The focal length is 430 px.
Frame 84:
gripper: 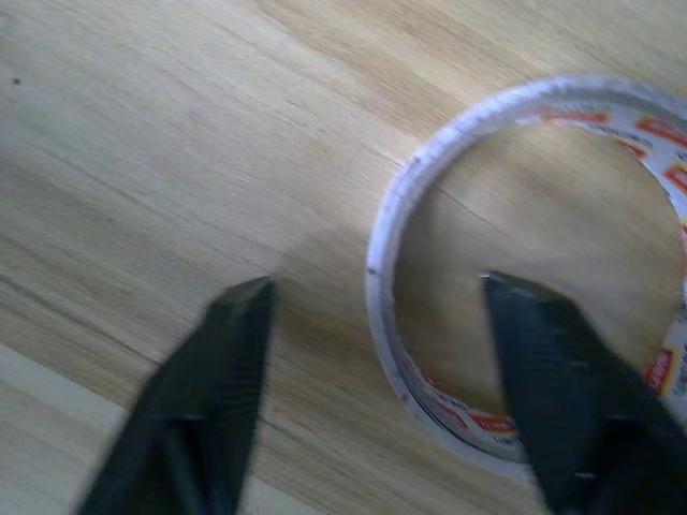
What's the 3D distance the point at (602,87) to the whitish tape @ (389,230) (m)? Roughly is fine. 0.05
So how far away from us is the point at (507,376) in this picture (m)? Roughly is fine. 0.09
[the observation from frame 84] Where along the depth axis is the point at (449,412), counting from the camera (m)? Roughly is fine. 0.10
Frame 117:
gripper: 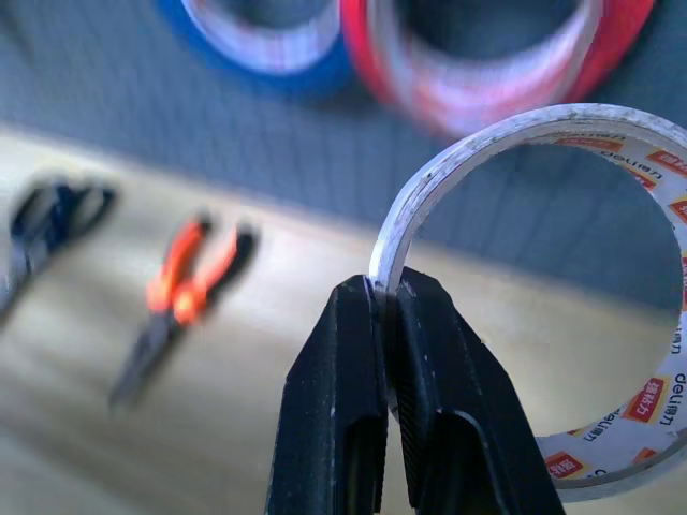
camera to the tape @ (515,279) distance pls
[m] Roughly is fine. 0.31
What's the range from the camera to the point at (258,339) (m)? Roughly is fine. 0.30
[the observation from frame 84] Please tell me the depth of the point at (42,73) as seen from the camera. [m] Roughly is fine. 0.10
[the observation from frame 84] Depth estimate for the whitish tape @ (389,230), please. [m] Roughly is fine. 0.09
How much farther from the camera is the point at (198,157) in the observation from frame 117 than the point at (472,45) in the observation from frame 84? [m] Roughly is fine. 0.26
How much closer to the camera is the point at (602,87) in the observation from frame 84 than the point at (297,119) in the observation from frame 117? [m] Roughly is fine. 0.20
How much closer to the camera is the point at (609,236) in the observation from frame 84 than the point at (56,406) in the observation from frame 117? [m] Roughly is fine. 0.18
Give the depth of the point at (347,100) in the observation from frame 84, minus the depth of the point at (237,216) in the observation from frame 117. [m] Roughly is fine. -0.26
